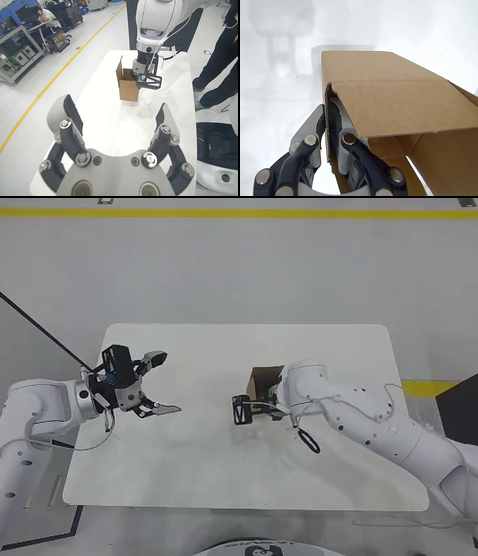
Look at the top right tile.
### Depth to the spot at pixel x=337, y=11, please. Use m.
Approx. 0.166 m.

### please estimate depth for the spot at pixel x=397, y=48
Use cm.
Approx. 21.8 cm.

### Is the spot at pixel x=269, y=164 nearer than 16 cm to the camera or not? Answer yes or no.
No.

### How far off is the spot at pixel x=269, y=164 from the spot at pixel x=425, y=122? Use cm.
Approx. 28.0 cm.

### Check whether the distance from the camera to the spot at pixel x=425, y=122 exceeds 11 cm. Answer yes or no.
No.

